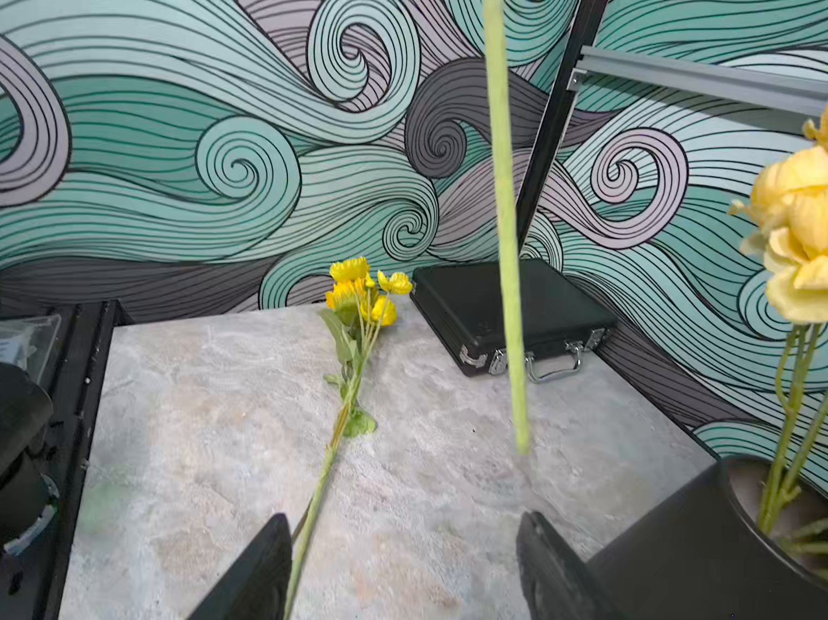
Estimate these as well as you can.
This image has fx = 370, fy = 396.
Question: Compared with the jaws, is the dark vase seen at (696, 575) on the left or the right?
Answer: right

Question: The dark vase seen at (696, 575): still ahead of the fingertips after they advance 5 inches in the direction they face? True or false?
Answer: false

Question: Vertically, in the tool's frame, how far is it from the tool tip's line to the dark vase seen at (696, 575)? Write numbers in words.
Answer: down: four inches

